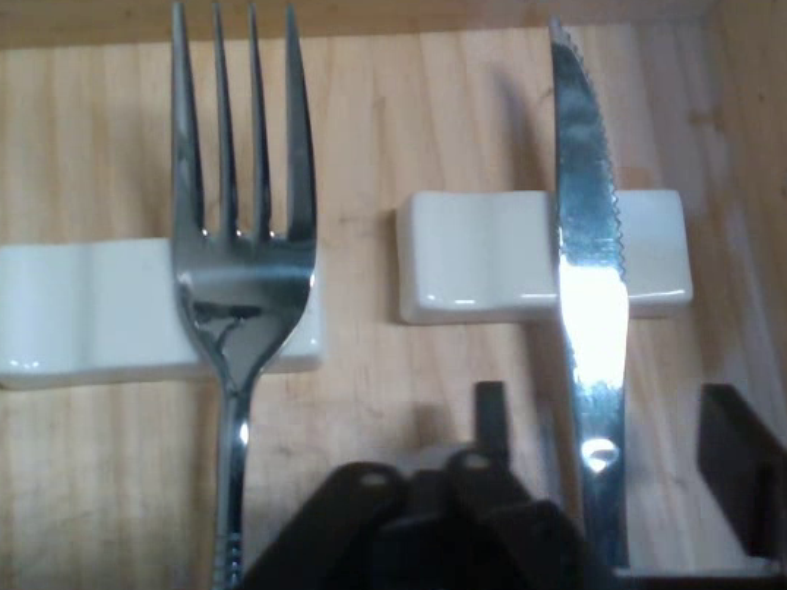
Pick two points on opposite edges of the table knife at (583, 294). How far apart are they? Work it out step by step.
True size ≈ 1.7 cm
Opposite edges: (559, 296), (626, 292)
Size in the image = √((626 - 559)² + (296 - 292)²) = 67 px
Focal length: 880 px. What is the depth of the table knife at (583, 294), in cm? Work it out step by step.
Depth = focal length · true size / size in the image = 880 · 1.7 / 67 = 22.3 cm
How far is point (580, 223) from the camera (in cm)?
22.4
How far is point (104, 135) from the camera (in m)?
0.229
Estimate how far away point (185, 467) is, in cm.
21.1
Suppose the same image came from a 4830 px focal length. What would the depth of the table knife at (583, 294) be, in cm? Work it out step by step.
Depth = focal length · true size / size in the image = 4830 · 1.7 / 67 = 122.6 cm
